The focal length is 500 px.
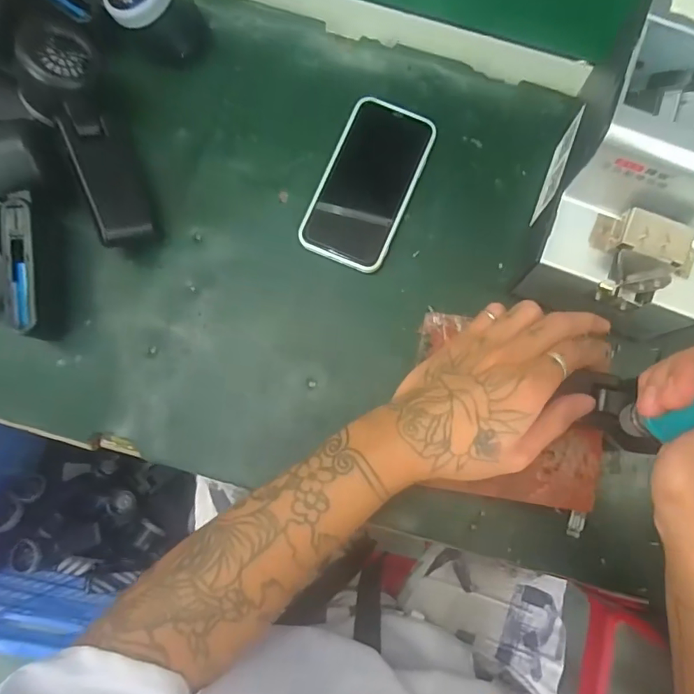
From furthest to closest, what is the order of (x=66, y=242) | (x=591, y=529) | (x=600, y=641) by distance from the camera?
(x=600, y=641) > (x=66, y=242) > (x=591, y=529)

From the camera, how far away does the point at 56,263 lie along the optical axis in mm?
418

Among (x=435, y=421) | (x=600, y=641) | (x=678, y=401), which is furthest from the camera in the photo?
(x=600, y=641)

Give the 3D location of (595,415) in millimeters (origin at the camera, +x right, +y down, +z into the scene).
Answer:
(179, 50, 340)

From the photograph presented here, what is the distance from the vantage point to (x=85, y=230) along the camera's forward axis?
0.444 m

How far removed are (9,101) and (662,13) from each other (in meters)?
0.496

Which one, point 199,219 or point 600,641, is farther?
point 600,641

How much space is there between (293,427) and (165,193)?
222 millimetres

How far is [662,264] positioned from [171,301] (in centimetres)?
36.9

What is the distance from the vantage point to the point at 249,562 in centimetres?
30.2

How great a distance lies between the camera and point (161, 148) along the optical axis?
0.441m

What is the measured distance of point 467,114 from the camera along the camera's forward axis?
446mm

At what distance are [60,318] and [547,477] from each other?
15.55 inches

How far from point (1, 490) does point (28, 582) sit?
176 mm

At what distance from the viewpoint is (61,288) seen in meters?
0.419

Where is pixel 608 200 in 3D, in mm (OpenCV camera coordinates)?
(183, -102, 338)

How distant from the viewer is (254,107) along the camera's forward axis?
0.454m

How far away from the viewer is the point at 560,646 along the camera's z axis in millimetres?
532

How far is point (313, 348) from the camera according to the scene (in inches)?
16.42

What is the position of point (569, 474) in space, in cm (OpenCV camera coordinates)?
(16.4, 9.4, 34.6)

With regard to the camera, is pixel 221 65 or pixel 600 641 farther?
pixel 600 641

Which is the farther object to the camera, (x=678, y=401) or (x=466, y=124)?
(x=466, y=124)

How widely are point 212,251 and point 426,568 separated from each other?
429mm
